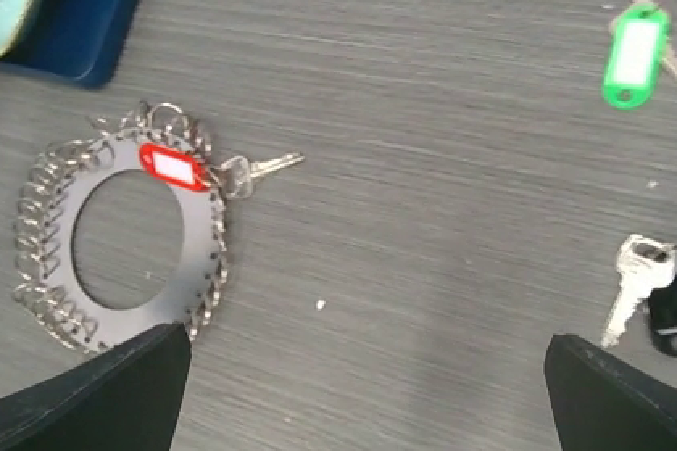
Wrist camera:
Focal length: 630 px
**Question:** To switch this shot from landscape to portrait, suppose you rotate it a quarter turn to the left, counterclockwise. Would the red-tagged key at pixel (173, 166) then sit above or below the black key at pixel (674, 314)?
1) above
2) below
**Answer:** 2

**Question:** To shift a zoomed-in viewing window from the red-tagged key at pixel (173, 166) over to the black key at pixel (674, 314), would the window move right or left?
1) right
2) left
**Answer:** 1

